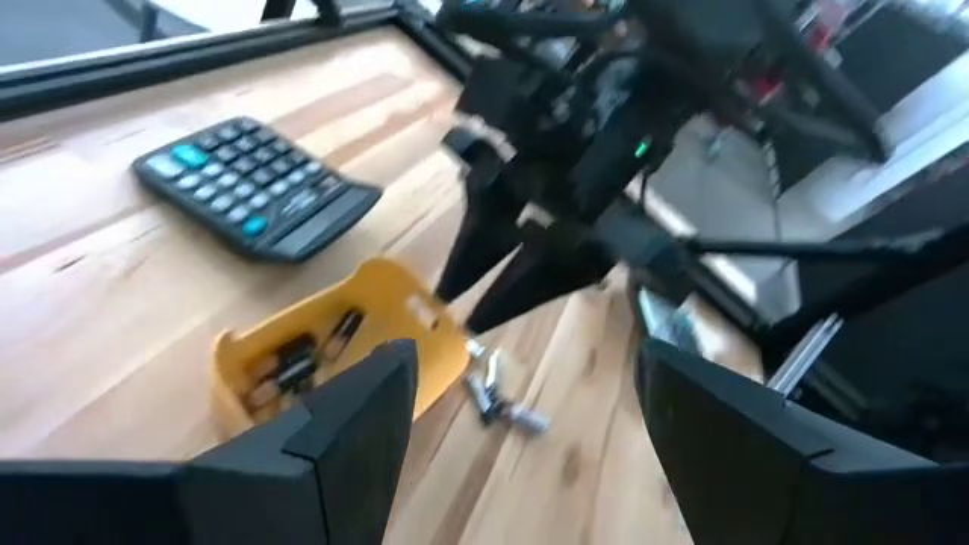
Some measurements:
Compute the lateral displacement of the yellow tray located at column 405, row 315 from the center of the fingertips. 7.4 cm to the left
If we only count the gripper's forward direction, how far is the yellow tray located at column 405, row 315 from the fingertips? 24.5 cm
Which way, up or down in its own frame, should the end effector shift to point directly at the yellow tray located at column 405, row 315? down
